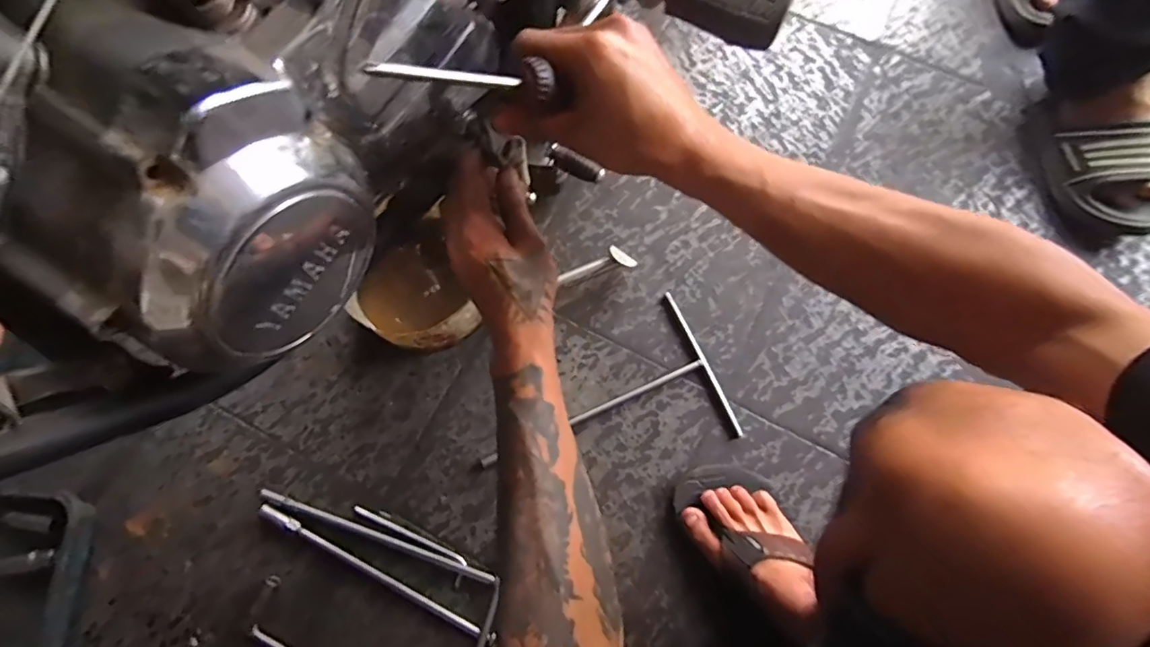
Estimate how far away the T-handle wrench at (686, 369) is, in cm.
62.1
